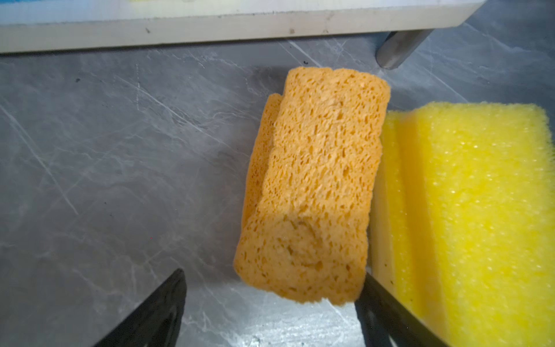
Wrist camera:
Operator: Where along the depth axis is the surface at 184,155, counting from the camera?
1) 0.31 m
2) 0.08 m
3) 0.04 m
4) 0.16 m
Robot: 4)
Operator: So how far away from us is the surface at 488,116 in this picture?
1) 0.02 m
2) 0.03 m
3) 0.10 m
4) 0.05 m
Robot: 3)
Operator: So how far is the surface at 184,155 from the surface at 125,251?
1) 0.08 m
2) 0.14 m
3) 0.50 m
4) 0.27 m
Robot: 1)
